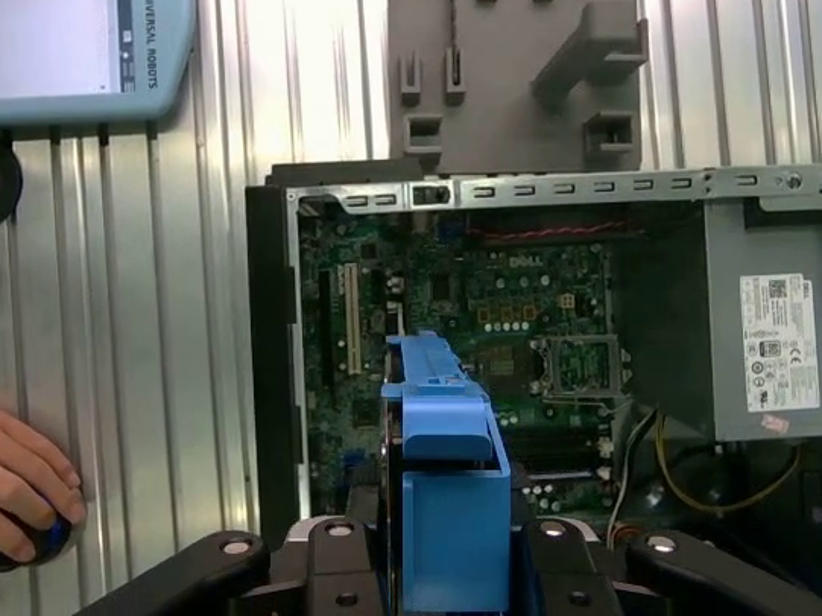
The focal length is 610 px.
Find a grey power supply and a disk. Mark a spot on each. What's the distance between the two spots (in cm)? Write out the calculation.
Grey power supply: pixel (772, 329), depth ≈ 34.3 cm
Disk: pixel (447, 481), depth ≈ 12.0 cm
Gap in the image plane ≈ 20.6 cm
Depth gap = 34.3 - 12.0 = 22.3 cm
Total distance = √(gap in the image plane² + depth gap²) = √(20.6² + 22.3²) = 30.4 cm
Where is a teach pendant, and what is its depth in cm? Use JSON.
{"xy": [50, 8], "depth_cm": 46.7}
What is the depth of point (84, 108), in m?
0.463
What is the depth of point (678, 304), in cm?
38.0
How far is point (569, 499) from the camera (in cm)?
47.7
